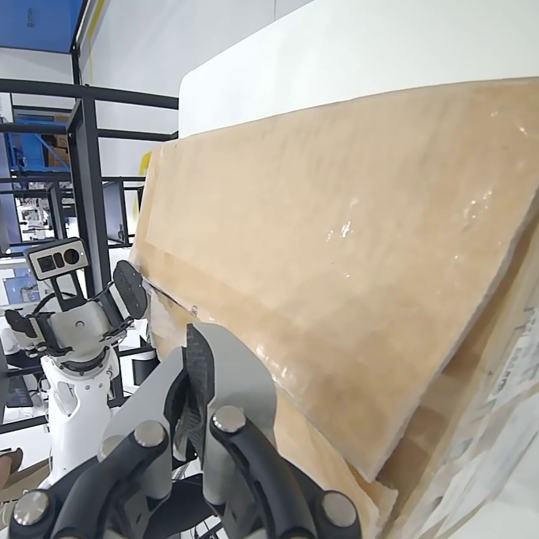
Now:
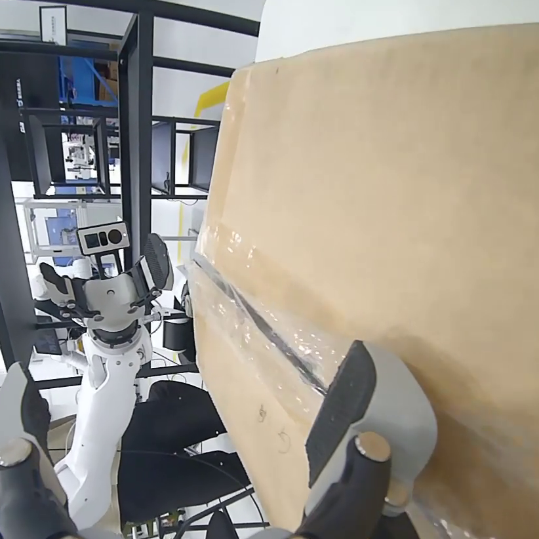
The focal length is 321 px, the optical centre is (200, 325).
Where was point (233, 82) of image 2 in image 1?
[153, 153]
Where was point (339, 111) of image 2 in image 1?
[205, 173]
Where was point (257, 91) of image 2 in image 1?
[168, 162]
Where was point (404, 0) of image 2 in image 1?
[269, 86]
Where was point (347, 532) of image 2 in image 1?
on the gripper
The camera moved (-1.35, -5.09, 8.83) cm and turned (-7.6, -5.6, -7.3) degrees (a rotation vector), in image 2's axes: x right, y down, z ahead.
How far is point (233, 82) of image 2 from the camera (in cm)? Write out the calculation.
In image 1: (153, 153)
Lens distortion: too large to triangulate
Depth by eye ≈ 19.6 cm
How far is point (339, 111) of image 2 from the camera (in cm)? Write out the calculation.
In image 1: (205, 173)
Lens distortion: too large to triangulate
Depth by eye ≈ 11.8 cm
